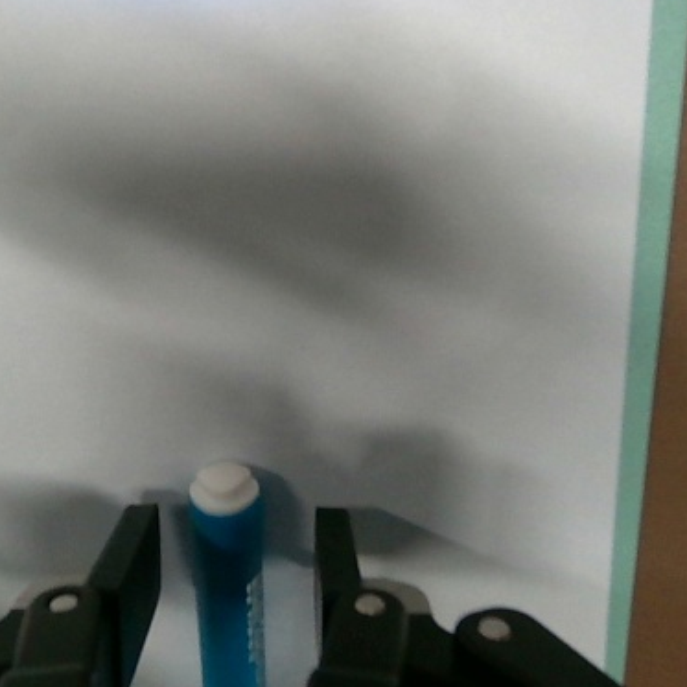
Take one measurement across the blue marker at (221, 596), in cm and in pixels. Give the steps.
Real size ≈ 1.4 cm
Endpoints: (198, 597), (263, 596)
Apparent size = √((263 − 198)² + (597 − 596)²) = 65 px
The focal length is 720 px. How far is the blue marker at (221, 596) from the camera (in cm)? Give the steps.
Distance from the camera = focal length × real size ÷ apparent size = 720 × 1.4 ÷ 65 = 15.5 cm
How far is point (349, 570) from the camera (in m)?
0.131
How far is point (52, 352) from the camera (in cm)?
15.6
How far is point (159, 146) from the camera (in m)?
0.143
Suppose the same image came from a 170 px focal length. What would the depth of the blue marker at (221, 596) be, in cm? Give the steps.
Distance from the camera = focal length × real size ÷ apparent size = 170 × 1.4 ÷ 65 = 3.7 cm
